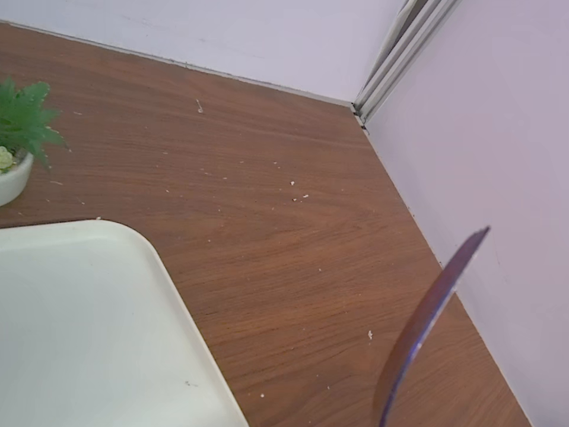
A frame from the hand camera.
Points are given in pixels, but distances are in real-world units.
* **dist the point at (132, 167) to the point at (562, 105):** 22 inches
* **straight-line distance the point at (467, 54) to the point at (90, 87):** 20 inches
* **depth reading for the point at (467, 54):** 25 inches
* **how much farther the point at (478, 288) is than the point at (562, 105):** 3 inches
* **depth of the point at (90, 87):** 20 inches
